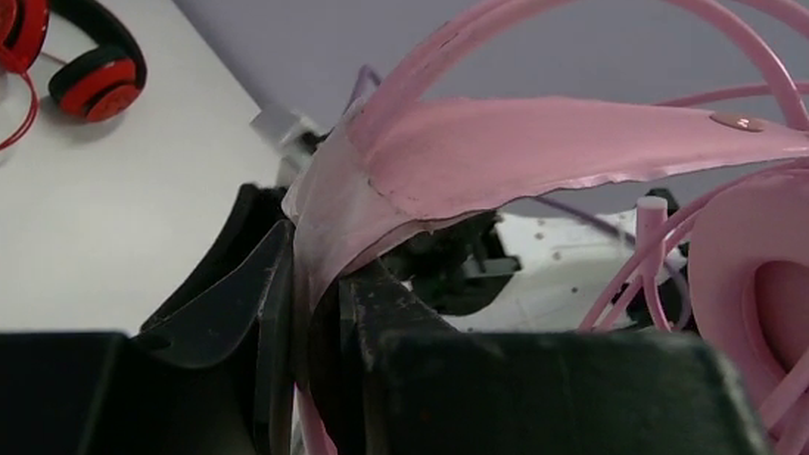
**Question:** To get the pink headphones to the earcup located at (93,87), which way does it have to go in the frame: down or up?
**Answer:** up

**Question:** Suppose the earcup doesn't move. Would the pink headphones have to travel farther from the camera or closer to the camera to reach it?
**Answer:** farther

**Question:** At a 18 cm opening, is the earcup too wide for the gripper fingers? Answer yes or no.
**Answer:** no

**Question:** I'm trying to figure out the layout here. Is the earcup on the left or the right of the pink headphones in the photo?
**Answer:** left

